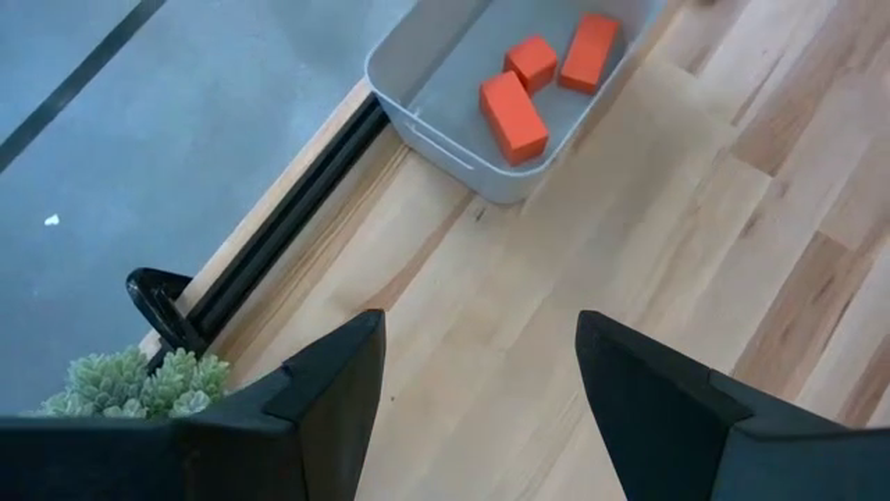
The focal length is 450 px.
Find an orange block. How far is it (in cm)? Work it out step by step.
Pixel: (518, 125)
Edge pixels: (493, 79), (532, 156)
Size in pixels = sqrt((532 - 493)^2 + (156 - 79)^2) = 86 px
Real size: about 6.4 cm
Distance = focal length * real size / size in pixels = 450 * 6.4 / 86 = 33.5 cm
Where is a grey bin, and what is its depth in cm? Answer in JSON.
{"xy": [437, 56], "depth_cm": 36.1}
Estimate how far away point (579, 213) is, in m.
0.341
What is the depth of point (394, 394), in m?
0.320
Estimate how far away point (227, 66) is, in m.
1.418
